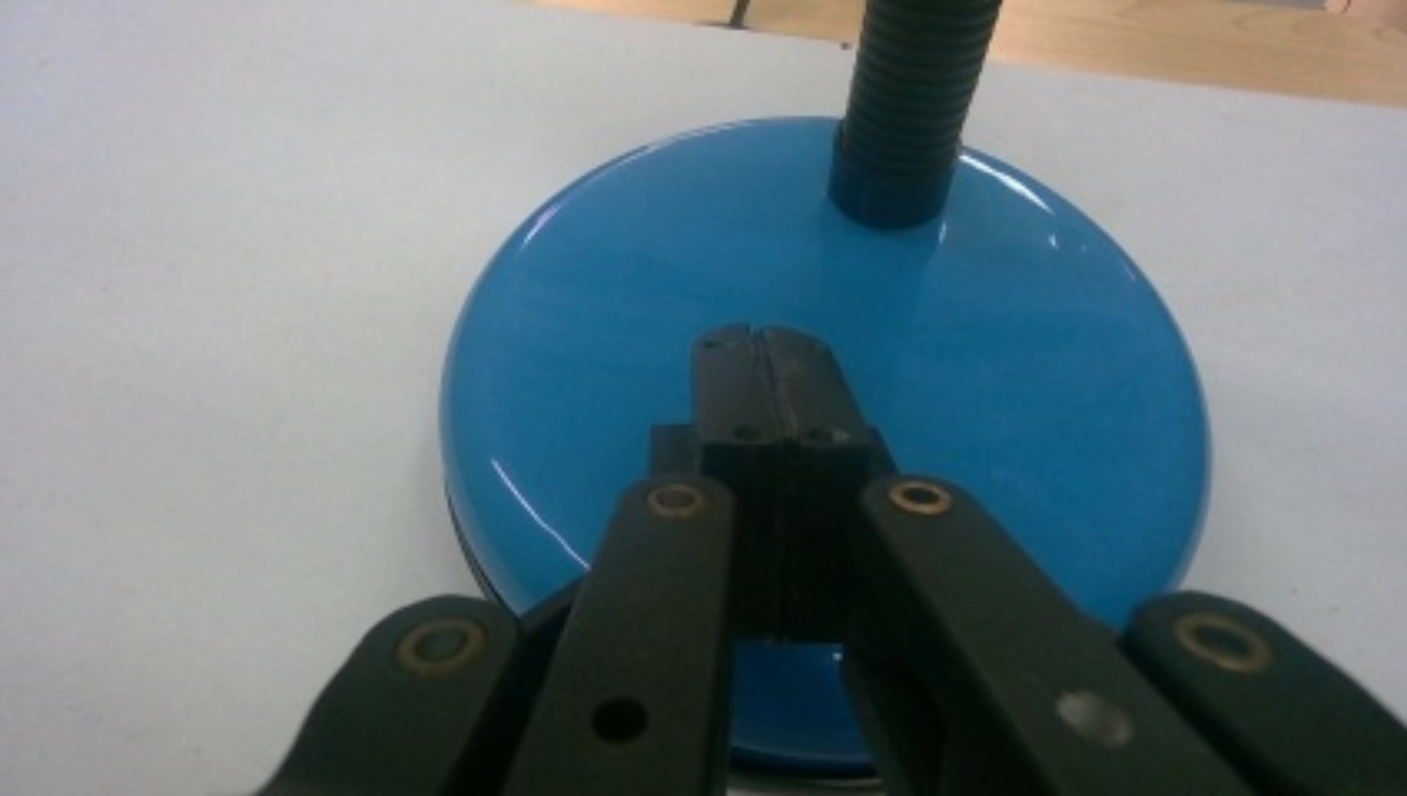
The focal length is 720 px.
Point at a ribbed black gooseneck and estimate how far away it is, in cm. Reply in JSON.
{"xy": [904, 114], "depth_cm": 13.3}
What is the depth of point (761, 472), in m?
0.080
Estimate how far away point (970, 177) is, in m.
0.158
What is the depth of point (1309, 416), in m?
0.152
